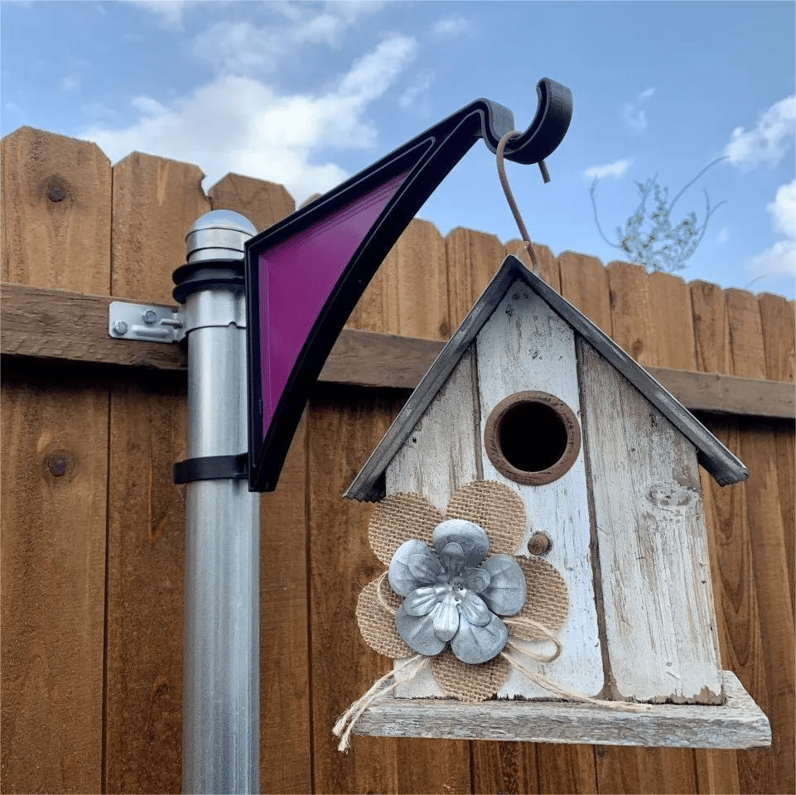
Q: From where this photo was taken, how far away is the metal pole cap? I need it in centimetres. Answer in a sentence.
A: From the lens, the metal pole cap is about 97 centimetres away.
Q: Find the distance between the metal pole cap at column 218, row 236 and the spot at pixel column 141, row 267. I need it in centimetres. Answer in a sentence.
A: The segment joining the metal pole cap at column 218, row 236 and the spot at pixel column 141, row 267 has a length of 14 centimetres.
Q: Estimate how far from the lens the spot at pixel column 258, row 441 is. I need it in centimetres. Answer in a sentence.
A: In camera coordinates, the spot at pixel column 258, row 441 has a depth of 91 centimetres.
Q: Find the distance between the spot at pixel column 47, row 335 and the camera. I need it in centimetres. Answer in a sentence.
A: The camera sees the spot at pixel column 47, row 335 at a depth of 100 centimetres.
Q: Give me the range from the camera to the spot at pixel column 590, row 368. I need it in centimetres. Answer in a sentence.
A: The distance from the camera to the spot at pixel column 590, row 368 comes out to 88 centimetres.
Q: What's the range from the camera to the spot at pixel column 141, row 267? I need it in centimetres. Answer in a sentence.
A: Looking through the camera, the spot at pixel column 141, row 267 is about 108 centimetres away.
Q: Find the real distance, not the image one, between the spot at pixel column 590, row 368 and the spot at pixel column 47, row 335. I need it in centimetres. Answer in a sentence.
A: The spot at pixel column 590, row 368 and the spot at pixel column 47, row 335 are 46 centimetres apart.
